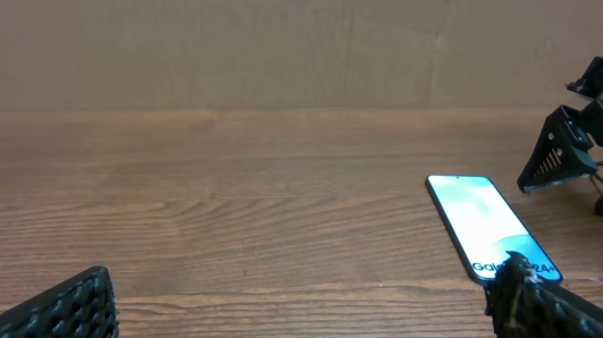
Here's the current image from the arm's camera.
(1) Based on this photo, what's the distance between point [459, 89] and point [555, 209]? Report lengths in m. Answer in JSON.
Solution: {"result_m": 0.296}
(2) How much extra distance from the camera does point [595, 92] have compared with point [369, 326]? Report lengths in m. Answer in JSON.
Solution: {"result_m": 0.101}
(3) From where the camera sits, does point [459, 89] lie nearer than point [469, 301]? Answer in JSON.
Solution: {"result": false}
